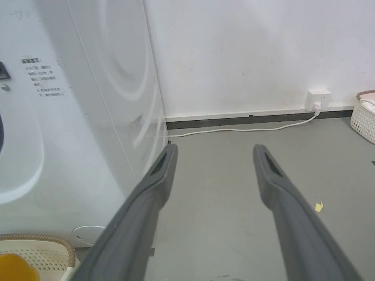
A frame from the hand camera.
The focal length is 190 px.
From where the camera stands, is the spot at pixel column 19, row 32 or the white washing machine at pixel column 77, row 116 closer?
the spot at pixel column 19, row 32
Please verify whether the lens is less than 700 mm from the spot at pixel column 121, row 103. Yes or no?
yes
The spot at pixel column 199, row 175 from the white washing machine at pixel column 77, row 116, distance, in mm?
495 mm
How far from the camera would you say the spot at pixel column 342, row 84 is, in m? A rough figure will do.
0.81 m
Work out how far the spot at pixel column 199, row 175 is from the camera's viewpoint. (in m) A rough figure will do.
0.71 m
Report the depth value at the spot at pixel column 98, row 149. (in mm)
319 mm
